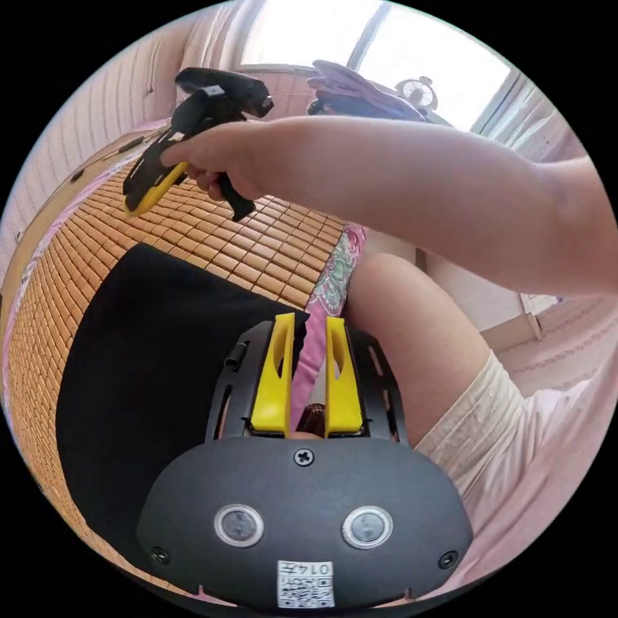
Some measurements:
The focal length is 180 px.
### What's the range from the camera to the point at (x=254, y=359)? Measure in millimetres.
85 millimetres

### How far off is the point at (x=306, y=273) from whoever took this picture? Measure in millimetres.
345 millimetres

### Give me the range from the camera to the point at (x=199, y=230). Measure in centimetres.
31.7 centimetres

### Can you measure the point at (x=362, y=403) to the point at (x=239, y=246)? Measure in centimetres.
35.0 centimetres

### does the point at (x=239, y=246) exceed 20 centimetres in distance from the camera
yes

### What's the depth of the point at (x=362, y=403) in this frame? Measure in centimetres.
6.9 centimetres

